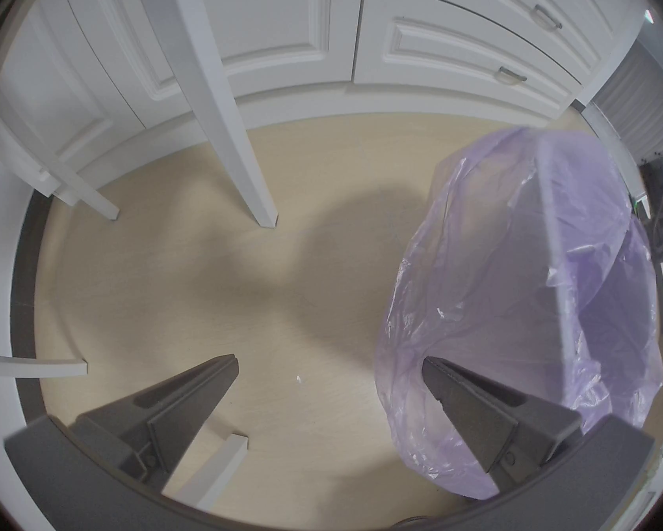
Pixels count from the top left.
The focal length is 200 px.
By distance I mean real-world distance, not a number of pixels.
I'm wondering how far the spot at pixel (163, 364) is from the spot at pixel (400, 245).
16.4 inches
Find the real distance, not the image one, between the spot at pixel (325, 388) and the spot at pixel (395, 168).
14.9 inches
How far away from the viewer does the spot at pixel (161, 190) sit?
12.5 inches
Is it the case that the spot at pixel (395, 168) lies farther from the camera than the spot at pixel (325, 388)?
yes
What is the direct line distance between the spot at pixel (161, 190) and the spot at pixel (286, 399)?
17.2 inches
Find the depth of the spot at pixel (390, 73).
11.2 inches
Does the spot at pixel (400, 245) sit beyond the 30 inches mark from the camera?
no
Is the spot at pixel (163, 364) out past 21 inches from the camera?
no
